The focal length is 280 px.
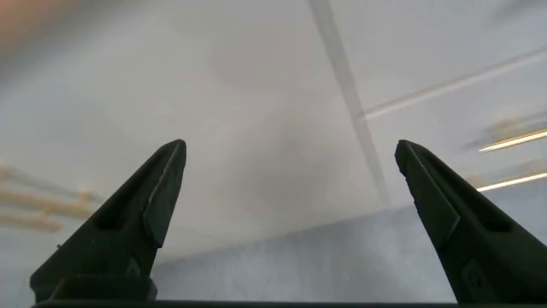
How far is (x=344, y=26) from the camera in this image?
8.47 inches

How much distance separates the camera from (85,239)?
0.07 meters

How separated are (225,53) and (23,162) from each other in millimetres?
273

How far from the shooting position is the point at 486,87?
303 millimetres

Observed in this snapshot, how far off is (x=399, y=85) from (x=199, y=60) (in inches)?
7.66

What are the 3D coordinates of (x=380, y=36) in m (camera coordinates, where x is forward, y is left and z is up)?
(0.228, -0.089, 0.096)

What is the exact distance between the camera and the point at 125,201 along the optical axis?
92 millimetres

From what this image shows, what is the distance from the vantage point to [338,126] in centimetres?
32.6

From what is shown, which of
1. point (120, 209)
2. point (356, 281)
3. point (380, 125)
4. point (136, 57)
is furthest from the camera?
point (356, 281)

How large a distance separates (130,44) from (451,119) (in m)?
0.36

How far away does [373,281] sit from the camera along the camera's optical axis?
2.400 ft

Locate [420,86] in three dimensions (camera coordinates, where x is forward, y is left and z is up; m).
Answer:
(0.287, -0.153, 0.068)

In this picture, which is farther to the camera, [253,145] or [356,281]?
[356,281]

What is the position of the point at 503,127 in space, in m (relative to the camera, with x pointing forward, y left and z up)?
(0.376, -0.313, 0.035)

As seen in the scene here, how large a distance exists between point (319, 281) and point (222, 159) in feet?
1.95

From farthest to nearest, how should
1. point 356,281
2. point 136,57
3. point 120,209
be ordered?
point 356,281
point 136,57
point 120,209

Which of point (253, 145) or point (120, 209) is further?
point (253, 145)

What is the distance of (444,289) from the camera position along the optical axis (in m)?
0.66

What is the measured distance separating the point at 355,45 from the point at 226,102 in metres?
0.13

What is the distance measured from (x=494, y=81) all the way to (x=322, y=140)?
7.54 inches

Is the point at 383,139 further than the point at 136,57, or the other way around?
the point at 383,139

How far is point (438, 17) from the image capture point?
8.68 inches

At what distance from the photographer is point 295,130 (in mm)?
325
